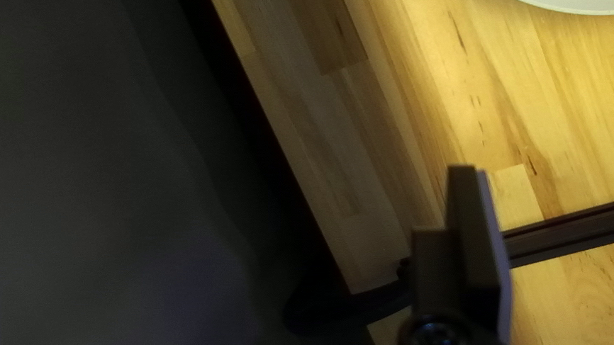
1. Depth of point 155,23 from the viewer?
61.1 cm
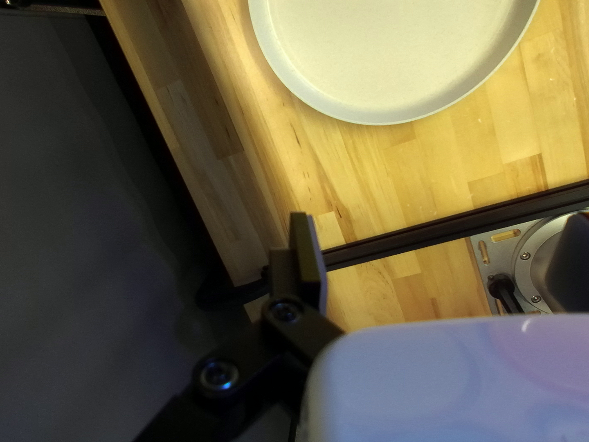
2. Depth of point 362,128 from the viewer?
46.3 cm
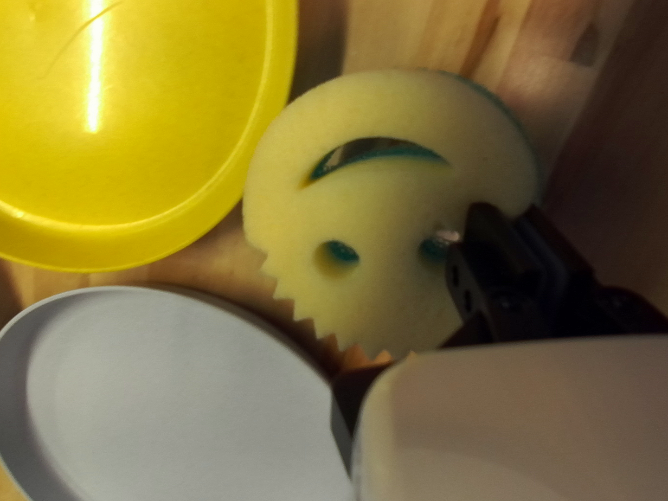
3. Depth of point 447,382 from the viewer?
7.4 cm
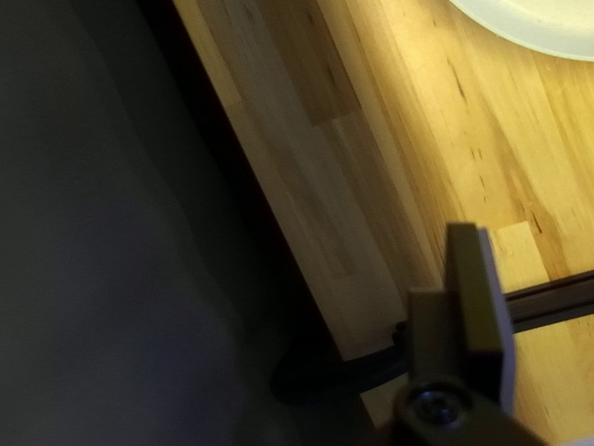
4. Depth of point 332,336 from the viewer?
55.3 cm
